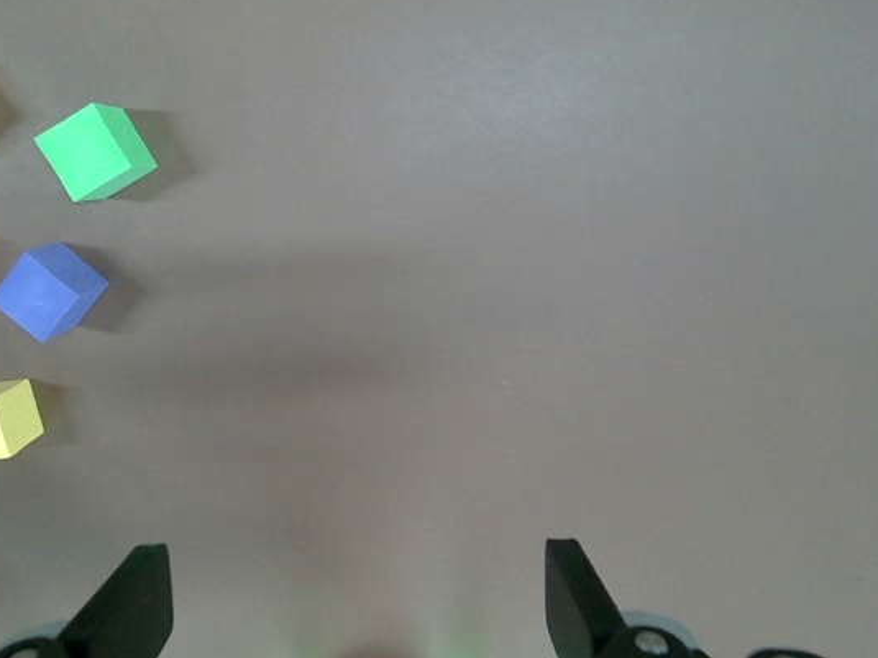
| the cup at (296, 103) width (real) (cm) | No cup in this image |
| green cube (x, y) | (96, 153) |
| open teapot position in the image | No open teapot in this image |
